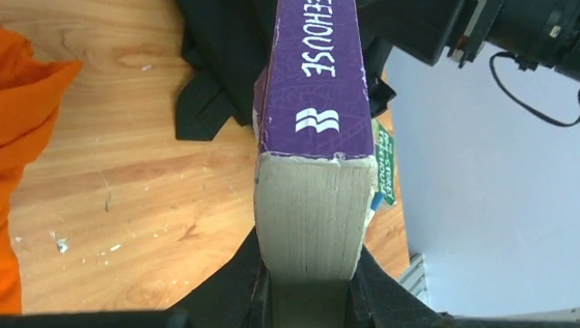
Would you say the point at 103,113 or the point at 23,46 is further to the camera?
the point at 103,113

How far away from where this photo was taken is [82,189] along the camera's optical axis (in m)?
0.336

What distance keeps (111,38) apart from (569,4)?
0.340 metres

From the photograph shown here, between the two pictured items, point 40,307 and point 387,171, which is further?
point 387,171

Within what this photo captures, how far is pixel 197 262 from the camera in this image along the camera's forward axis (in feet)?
1.371

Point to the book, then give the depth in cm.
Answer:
(314,49), 9.7 cm

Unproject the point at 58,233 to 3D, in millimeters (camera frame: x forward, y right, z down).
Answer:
(319, -161, 48)

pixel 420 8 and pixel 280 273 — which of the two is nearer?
pixel 280 273

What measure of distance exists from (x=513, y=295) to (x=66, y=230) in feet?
2.554

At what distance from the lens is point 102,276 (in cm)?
34.1

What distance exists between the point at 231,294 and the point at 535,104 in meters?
0.794

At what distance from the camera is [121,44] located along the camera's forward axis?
375 millimetres

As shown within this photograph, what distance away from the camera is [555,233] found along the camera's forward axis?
750mm

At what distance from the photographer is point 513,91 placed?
75.7 cm

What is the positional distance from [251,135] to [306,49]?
15.83 inches

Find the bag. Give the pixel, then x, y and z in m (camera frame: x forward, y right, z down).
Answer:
(222, 18), at (0.401, -0.059, -0.128)

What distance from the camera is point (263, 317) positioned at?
0.071m

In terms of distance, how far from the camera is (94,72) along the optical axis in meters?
0.353

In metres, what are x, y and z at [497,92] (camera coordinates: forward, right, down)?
(0.773, 0.367, -0.126)
